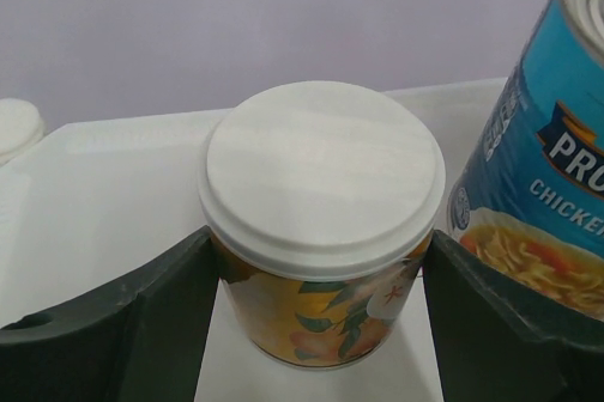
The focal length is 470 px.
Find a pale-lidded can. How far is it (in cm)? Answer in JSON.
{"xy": [321, 176], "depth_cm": 11.7}
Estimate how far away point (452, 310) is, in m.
0.113
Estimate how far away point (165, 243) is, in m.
0.183
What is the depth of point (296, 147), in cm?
12.3
